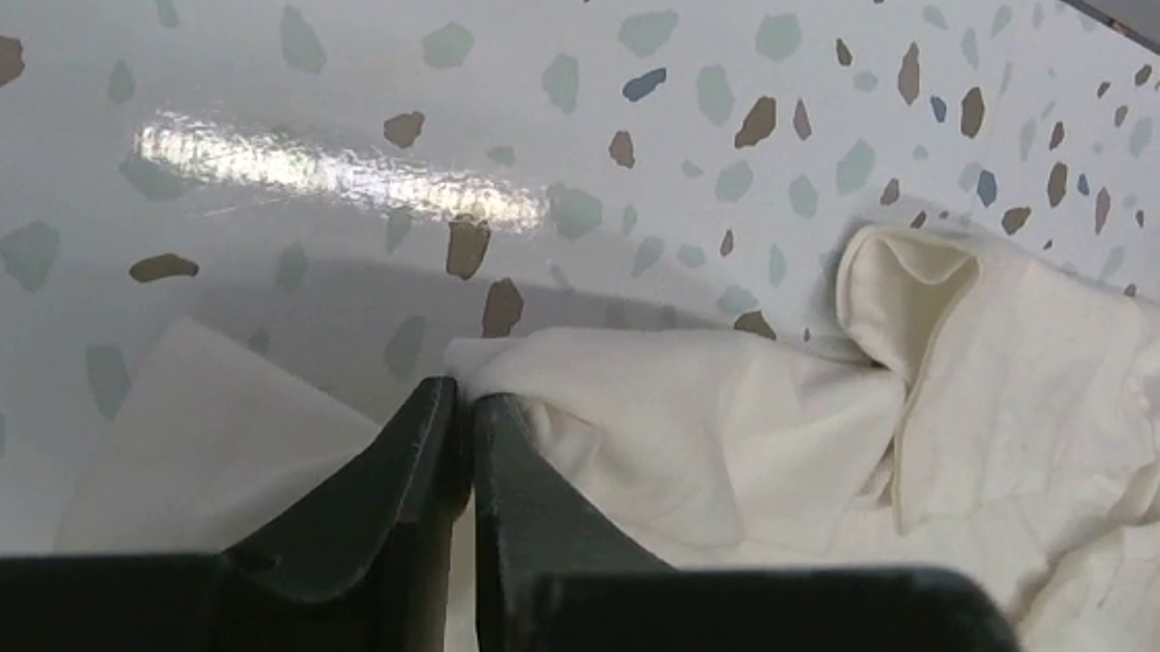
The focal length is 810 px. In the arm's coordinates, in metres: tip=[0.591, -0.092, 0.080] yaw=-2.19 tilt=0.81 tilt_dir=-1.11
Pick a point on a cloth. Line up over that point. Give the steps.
Cloth: pixel (990, 453)
Going straight down, the gripper lands at: (361, 326)
Error right in the picture ≈ 0.271 m
Error up in the picture ≈ -0.081 m
Picture right, in the arm's axes = (cos(yaw), sin(yaw)) = (cos(-2.19), sin(-2.19)) = (-0.580, -0.814)
Picture up, in the arm's axes = (-sin(yaw), cos(yaw)) = (0.814, -0.580)
Move = error right * picture right + error up * picture up = 0.271 * (-0.580, -0.814) + (-0.081) * (0.814, -0.580) = (-0.223, -0.174) m
New position = tip + move = (0.591, -0.092) + (-0.223, -0.174) = (0.368, -0.266) m
Length of the move = sqrt((-0.223)^2 + (-0.174)^2) = 0.283 m
Lined up before moving (within 0.02 m)? 0.283 >= 0.02, so no
